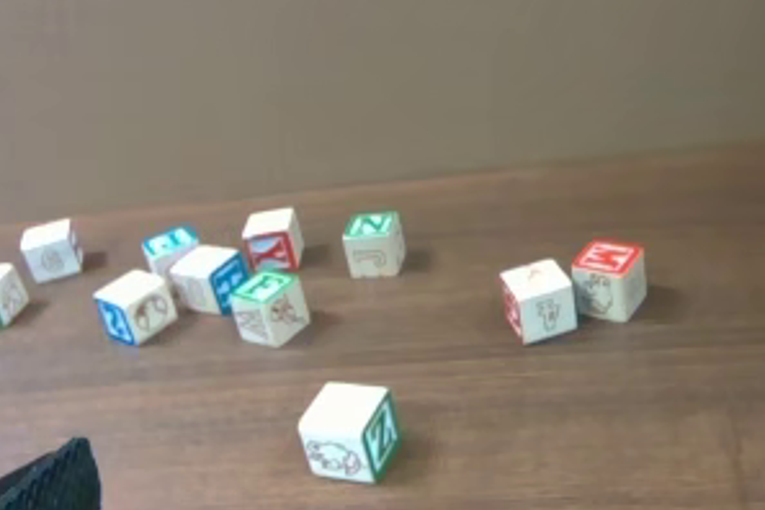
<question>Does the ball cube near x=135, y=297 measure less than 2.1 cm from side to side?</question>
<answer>No.</answer>
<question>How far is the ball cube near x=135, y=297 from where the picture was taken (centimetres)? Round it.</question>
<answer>It's about 48 cm away.</answer>
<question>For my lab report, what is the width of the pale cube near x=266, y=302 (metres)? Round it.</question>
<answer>It measures about 0.04 m.</answer>
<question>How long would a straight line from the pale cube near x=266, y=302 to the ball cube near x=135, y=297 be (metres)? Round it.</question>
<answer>Around 0.09 m, point to point.</answer>
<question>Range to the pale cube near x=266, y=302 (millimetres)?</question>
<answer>Around 451 mm.</answer>
